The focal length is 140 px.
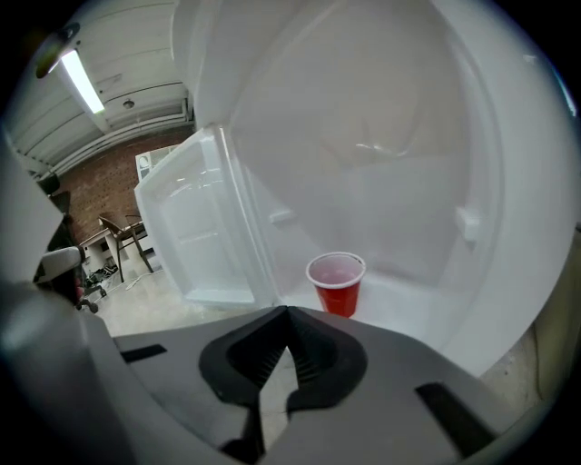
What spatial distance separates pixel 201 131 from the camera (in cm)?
15.5

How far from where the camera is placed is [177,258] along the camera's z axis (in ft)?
1.041

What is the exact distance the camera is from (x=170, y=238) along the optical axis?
294mm

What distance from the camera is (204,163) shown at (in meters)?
0.189

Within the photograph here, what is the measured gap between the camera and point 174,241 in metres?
0.296

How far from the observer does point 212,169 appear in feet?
0.623

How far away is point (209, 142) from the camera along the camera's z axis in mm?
167

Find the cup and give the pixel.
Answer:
[335,283]

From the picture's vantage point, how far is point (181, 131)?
2.034 metres
